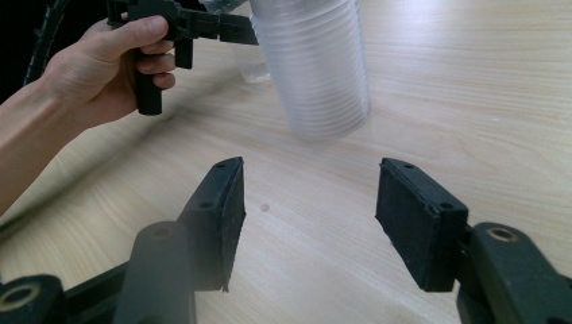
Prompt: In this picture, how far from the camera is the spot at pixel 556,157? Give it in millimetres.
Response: Its depth is about 160 millimetres.

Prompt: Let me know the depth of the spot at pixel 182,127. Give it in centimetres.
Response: Roughly 30.7 centimetres.

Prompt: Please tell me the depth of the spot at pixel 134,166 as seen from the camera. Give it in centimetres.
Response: It's roughly 28.0 centimetres from the lens.

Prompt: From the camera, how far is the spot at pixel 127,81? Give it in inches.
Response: Roughly 11.3 inches from the viewpoint.

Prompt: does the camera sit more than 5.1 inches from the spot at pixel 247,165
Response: yes

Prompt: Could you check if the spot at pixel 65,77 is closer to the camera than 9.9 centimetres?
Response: no

